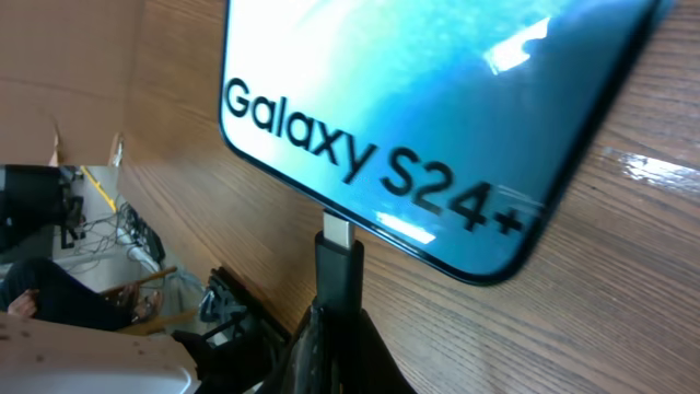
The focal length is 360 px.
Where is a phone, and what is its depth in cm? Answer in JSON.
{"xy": [413, 107], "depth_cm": 5.6}
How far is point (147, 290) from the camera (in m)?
2.419
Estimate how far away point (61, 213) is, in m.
3.076
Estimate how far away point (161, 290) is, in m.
2.407
